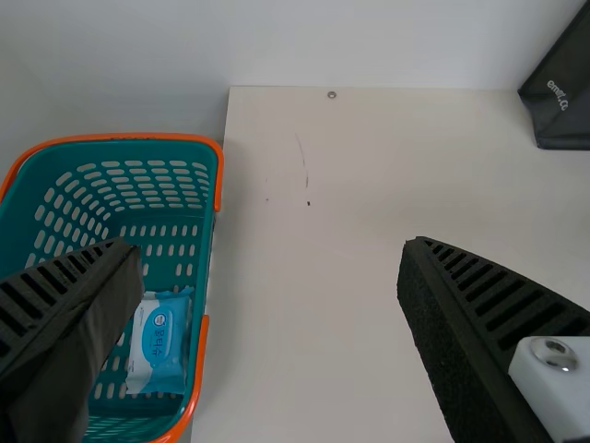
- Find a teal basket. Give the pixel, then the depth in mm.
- (190,245), 623mm
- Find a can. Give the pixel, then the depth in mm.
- I can't answer that: there isn't a can in the photo.
